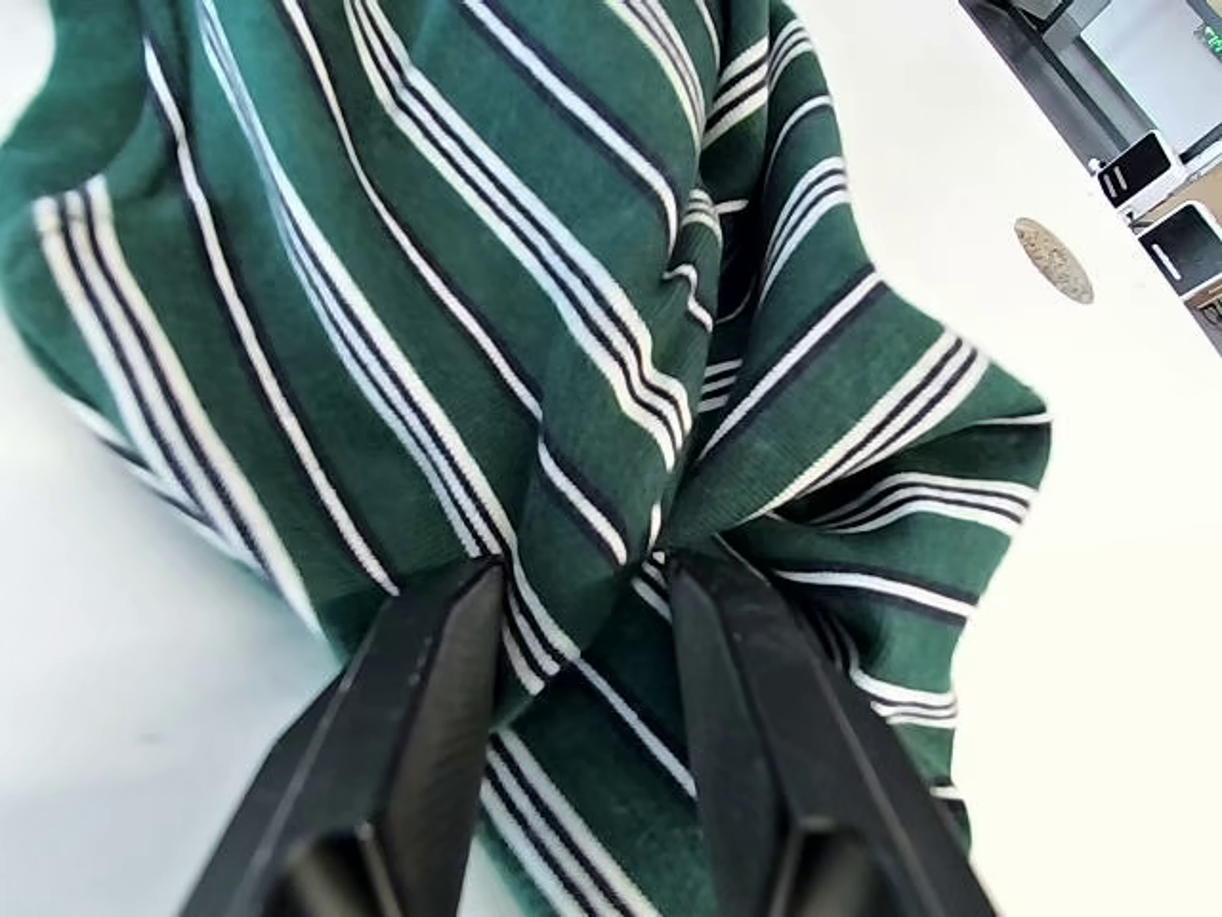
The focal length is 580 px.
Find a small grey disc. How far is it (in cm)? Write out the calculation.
Location: (1056, 256)
Edges: (1019, 218), (1090, 303)
Size in the image = √((1090 − 1019)² + (303 − 218)²) = 111 px
True size ≈ 5.3 cm
Depth = focal length × true size / size in the image = 580 × 5.3 / 111 = 27.7 cm
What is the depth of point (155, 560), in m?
0.092
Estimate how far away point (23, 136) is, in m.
0.099
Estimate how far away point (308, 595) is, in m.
0.088
